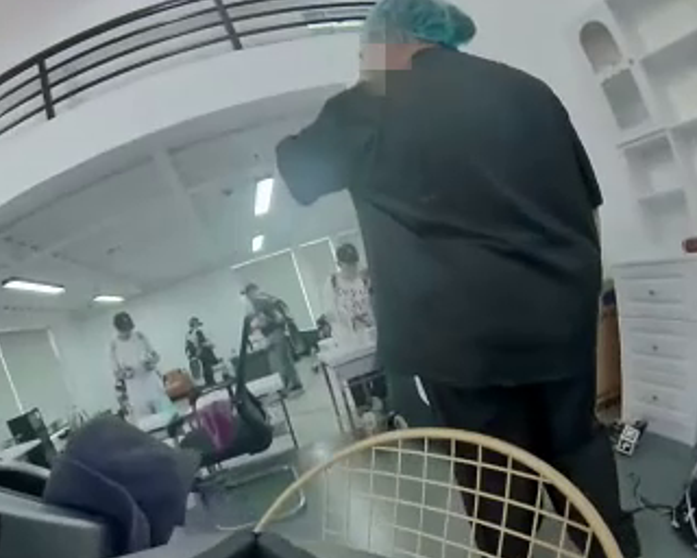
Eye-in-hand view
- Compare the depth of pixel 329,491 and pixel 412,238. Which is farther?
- Pixel 329,491.
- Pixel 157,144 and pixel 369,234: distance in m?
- 2.24 m.
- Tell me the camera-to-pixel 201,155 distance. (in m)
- 3.06 m.
